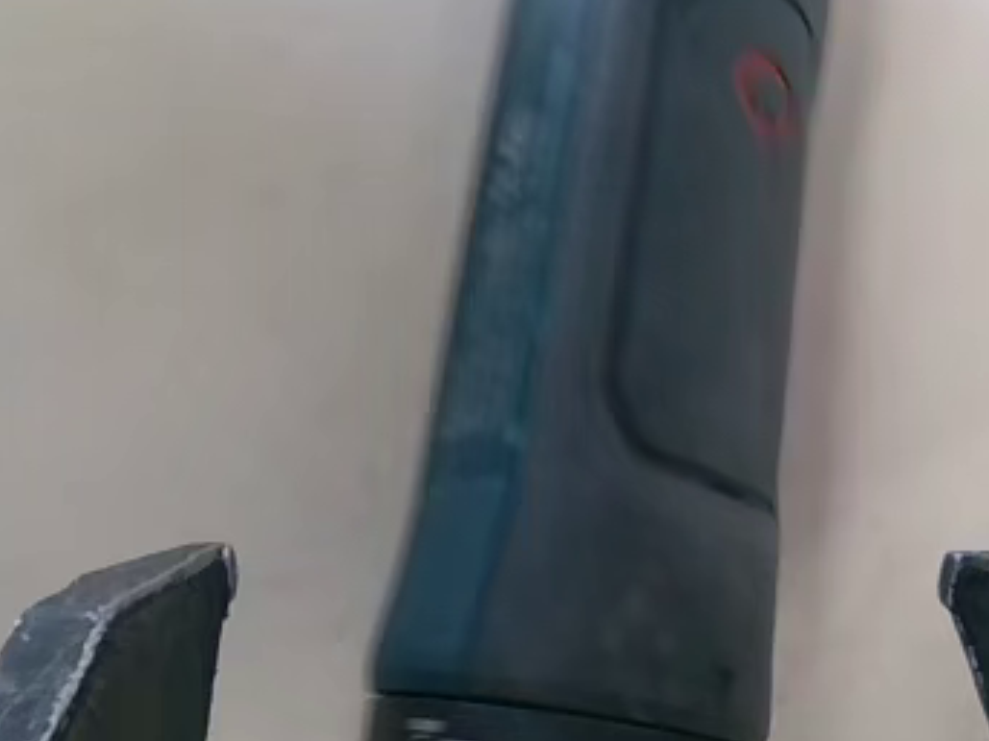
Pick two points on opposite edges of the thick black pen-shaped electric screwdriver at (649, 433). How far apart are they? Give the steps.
Real size ≈ 3.1 cm
Endpoints: (433, 415), (775, 444)
Size in the image = √((775 − 433)² + (444 − 415)²) = 343 px
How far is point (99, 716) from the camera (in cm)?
7.1
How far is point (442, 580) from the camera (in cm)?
9.2
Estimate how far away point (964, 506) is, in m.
0.127
